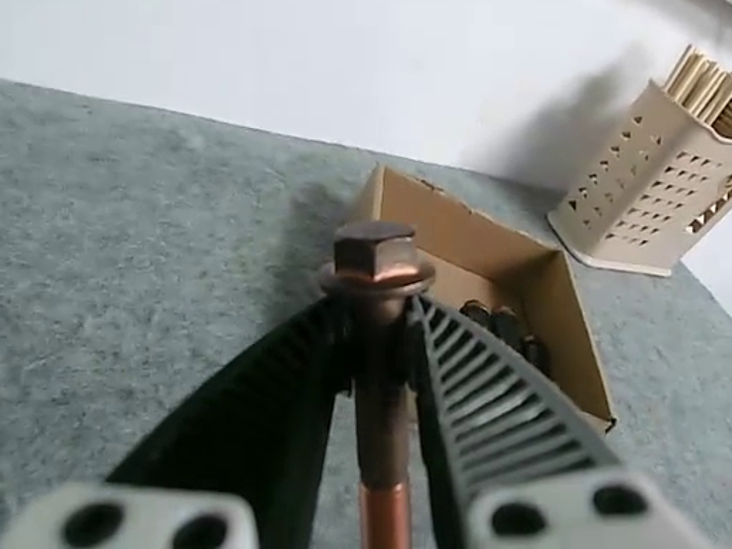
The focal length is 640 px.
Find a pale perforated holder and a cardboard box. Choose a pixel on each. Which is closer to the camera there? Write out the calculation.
Pale perforated holder: pixel (664, 178), depth: about 52.7 cm
Cardboard box: pixel (491, 263), depth: about 46.8 cm
Comparison: 46.8 < 52.7
Closer to the camera: cardboard box
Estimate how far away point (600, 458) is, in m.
0.08
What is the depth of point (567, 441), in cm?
8.7
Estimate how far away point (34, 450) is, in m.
0.24
